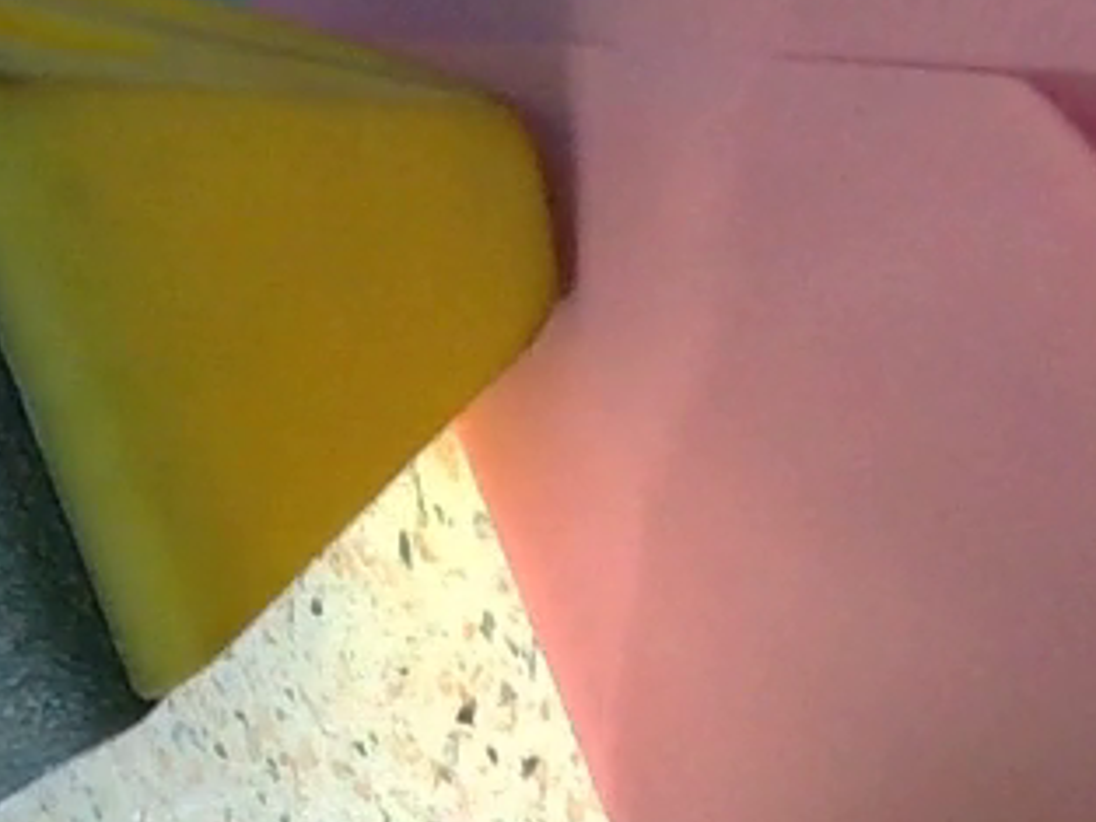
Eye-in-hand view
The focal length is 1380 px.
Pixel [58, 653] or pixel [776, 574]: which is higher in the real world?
pixel [58, 653]
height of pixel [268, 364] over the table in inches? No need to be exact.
1
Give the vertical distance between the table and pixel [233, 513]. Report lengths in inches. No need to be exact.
1
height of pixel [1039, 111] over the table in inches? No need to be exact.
0
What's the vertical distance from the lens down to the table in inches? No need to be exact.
2
